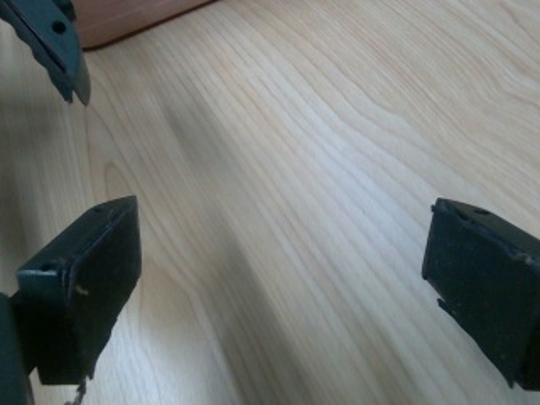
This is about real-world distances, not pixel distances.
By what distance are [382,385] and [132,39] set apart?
23.1 centimetres

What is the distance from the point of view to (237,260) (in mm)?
144

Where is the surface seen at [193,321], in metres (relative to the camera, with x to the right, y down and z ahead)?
(-0.028, 0.044, 0.134)

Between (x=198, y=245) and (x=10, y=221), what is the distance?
0.095 metres

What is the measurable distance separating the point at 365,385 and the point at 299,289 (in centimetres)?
3.7

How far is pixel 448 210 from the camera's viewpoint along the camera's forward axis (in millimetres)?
88

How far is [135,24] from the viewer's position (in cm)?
22.3

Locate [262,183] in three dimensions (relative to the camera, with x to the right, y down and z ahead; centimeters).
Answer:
(-0.4, -0.9, 16.2)

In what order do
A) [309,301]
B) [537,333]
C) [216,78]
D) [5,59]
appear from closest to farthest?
[537,333], [309,301], [216,78], [5,59]

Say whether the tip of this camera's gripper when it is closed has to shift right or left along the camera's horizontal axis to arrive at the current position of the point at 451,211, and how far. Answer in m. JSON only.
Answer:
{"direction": "right", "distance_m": 0.041}

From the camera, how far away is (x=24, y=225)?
0.163 m

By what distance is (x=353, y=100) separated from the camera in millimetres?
181

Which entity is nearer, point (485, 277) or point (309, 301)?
point (485, 277)

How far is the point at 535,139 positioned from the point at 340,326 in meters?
0.116

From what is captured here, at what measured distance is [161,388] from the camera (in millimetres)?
123

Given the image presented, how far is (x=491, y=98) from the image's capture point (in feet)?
0.570

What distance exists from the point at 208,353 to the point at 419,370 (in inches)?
2.74

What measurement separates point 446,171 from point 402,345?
74 millimetres

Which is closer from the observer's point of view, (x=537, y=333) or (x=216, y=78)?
(x=537, y=333)

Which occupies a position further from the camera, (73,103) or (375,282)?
(73,103)

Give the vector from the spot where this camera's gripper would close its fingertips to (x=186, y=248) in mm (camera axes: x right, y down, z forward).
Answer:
(-36, 13, 36)

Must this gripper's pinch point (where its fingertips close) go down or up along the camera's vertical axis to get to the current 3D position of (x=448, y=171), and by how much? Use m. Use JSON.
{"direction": "up", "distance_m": 0.019}

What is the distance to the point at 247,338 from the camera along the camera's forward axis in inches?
5.08

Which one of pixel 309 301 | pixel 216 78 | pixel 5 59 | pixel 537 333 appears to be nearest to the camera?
pixel 537 333

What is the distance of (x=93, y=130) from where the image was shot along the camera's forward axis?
189 millimetres

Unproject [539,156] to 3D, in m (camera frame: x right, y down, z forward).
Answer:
(0.109, -0.019, 0.156)

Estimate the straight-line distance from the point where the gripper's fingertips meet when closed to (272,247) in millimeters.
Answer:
35
